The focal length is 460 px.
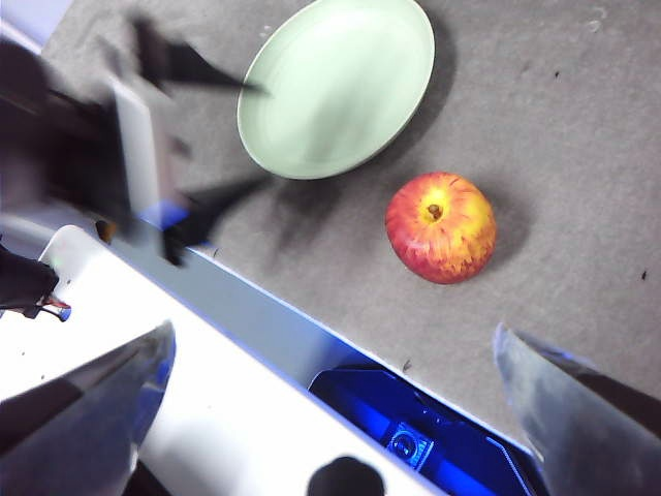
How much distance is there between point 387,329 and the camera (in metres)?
0.350

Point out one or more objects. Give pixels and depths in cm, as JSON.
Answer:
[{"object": "apple", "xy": [441, 228], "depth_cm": 28.9}, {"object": "plate", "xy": [336, 87], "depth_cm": 45.1}]

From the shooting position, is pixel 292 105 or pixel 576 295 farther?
pixel 292 105

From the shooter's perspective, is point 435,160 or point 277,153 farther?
point 277,153

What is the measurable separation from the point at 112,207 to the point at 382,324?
0.201m

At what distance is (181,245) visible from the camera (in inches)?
11.29

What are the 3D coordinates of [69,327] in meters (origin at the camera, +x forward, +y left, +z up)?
(0.499, 0.286, -0.086)

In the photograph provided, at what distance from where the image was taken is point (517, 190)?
341 mm

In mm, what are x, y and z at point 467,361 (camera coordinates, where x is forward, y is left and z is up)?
(318, -87, -78)

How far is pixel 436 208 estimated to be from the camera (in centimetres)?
30.1

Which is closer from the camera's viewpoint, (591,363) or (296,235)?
(591,363)

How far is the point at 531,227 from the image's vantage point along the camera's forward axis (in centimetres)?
32.8

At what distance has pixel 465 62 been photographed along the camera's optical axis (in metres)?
0.398

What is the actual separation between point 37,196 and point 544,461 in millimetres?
257

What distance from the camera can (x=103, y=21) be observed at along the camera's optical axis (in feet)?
2.275

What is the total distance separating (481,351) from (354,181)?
0.584 ft

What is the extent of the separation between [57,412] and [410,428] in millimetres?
902

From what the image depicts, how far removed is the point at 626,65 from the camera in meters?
0.336
